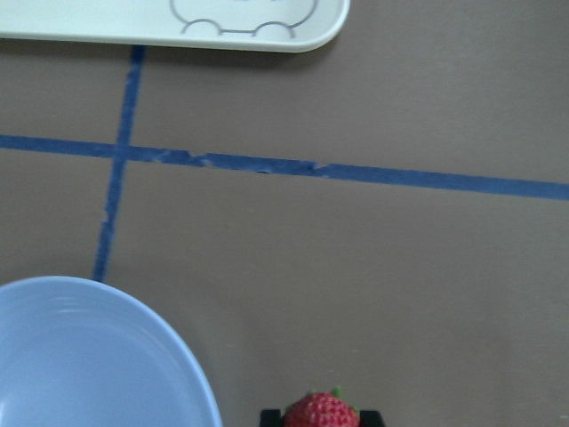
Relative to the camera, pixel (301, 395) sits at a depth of 235mm.
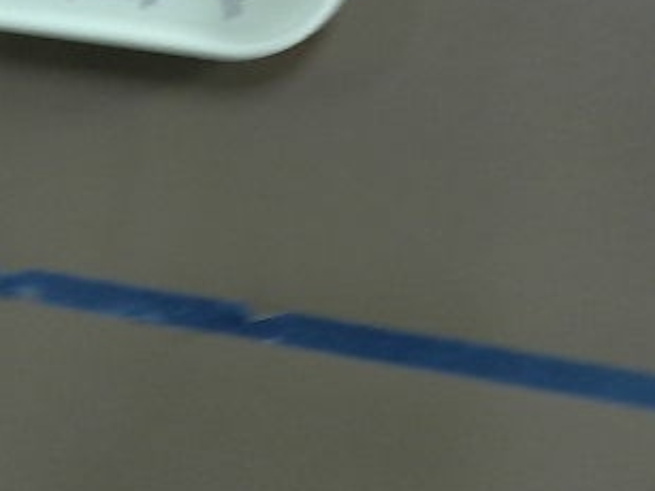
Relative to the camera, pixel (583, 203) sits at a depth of 277mm.
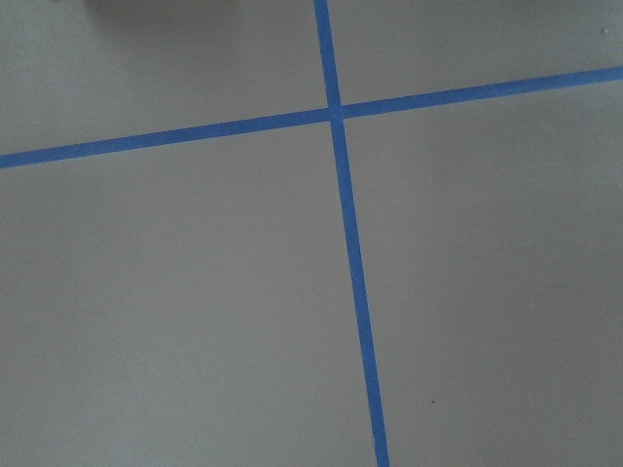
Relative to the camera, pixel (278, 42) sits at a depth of 333mm.
